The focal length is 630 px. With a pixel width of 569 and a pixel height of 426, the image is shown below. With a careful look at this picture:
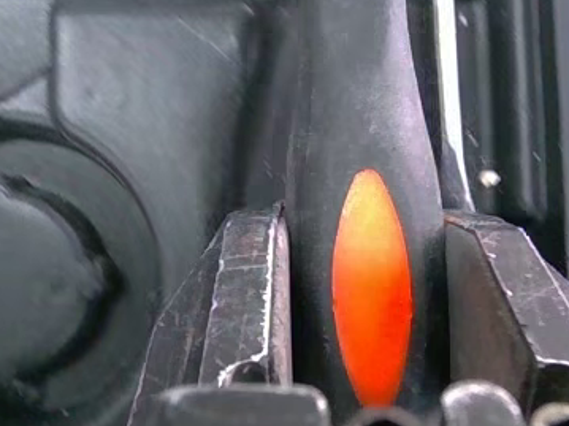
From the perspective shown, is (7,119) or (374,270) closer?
(374,270)

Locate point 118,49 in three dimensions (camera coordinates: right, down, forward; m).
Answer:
(-0.028, -0.028, 0.108)

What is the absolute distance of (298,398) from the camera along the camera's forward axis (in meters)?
0.05

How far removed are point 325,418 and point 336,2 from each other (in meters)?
0.06

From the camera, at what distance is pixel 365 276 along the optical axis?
3.19 inches

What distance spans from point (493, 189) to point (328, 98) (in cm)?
5.3

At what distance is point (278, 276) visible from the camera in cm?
7.5

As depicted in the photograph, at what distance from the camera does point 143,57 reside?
10.8 centimetres

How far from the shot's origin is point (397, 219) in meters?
0.08

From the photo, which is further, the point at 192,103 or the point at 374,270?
the point at 192,103

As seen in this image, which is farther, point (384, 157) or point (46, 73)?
point (46, 73)

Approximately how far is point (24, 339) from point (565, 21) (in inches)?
4.30

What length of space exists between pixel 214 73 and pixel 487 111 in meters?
0.05

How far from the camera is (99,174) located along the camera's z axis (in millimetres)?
107

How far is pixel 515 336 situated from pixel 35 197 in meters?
0.08

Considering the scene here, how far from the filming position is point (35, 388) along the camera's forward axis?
103mm

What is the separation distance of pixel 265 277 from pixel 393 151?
26 millimetres

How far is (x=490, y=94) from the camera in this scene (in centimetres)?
12.4

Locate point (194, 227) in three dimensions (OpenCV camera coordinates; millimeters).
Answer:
(-15, 2, 106)

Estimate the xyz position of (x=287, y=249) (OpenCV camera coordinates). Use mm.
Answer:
(1, 5, 86)

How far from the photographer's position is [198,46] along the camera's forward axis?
11.0cm
